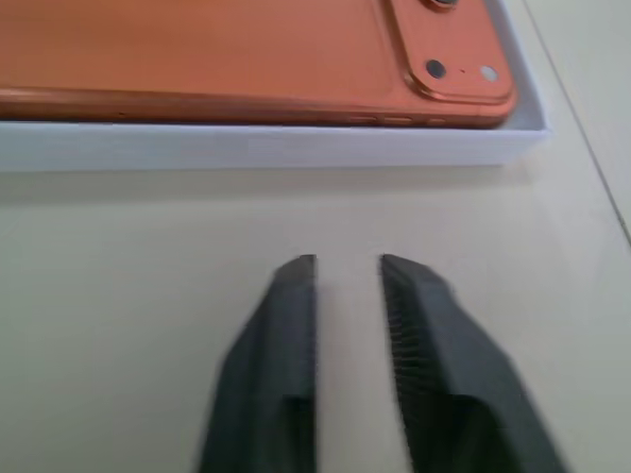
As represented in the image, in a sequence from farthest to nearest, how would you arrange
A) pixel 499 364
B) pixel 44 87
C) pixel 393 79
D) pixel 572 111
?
pixel 572 111 → pixel 393 79 → pixel 44 87 → pixel 499 364

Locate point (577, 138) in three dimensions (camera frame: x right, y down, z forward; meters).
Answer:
(0.111, -0.041, 0.177)

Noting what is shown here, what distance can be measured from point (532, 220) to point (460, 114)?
0.159 ft

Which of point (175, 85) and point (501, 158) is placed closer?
point (175, 85)

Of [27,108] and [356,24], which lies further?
[356,24]

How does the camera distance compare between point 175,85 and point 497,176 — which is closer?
point 175,85

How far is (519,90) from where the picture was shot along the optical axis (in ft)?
0.477

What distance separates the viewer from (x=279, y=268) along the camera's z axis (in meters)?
0.087

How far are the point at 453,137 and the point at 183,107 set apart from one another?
0.082 m

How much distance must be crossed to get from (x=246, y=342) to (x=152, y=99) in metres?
0.063

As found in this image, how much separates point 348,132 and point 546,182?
3.56 inches

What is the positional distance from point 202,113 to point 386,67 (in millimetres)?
58

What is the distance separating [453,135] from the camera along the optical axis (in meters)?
0.132

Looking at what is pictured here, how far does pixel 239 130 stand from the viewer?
0.103 m

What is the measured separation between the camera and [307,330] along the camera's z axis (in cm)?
6.8

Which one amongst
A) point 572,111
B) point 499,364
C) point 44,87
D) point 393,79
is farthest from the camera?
point 572,111

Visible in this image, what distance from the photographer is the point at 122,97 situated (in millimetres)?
95

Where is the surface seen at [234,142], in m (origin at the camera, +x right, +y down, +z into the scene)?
(-0.021, -0.024, 0.107)

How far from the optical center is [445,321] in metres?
0.070

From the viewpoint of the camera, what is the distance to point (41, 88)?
0.090 meters

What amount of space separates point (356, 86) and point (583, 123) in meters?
0.124

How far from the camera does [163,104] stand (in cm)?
9.8

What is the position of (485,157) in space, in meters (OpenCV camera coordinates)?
(0.062, -0.028, 0.152)
